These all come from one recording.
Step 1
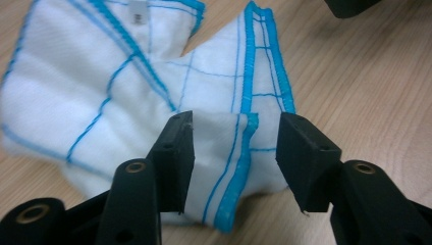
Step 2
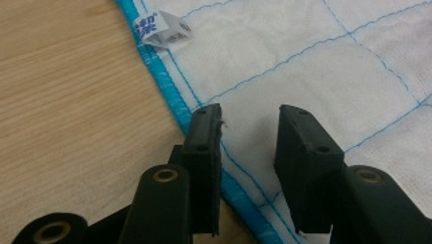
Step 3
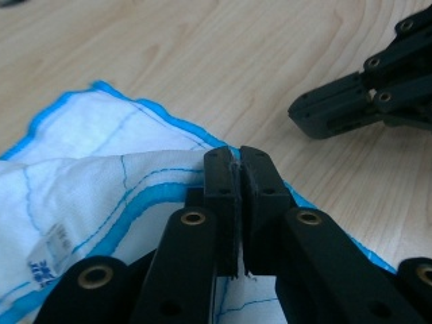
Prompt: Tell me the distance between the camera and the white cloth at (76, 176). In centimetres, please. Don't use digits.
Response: Sixteen centimetres.

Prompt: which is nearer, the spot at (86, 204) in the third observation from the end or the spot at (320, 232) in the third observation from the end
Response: The spot at (86, 204) in the third observation from the end.

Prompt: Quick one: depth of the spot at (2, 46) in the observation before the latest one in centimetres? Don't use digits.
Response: Fourteen centimetres.

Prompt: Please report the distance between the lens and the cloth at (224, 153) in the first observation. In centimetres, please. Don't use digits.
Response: Twelve centimetres.

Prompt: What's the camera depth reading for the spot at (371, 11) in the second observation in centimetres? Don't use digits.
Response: Fifteen centimetres.

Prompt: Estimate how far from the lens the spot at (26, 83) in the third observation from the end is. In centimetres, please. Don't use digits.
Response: Twelve centimetres.

